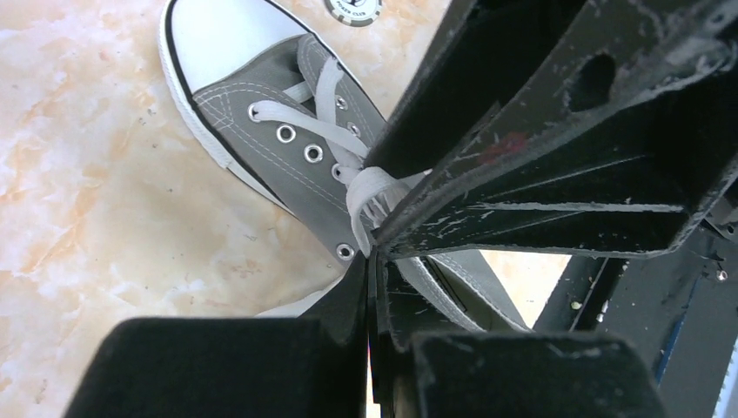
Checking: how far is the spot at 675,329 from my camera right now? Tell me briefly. Around 28.1cm.
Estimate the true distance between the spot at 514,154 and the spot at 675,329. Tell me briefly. About 30.4cm, straight-line.
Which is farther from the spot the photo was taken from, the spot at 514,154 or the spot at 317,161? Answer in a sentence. The more distant is the spot at 317,161.
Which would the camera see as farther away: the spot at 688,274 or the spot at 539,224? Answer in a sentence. The spot at 688,274 is more distant.
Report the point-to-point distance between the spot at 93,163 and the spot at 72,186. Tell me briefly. Roughly 1.5cm in a straight line.
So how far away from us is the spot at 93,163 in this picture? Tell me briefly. Approximately 19.2cm.
